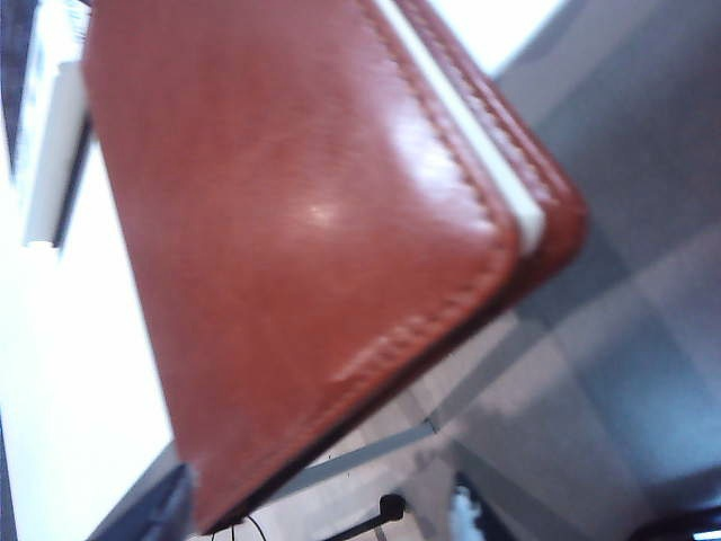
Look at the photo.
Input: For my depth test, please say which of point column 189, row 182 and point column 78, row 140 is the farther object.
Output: point column 78, row 140
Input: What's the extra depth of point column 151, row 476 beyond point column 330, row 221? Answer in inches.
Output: 6.6
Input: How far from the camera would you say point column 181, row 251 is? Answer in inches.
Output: 6.1
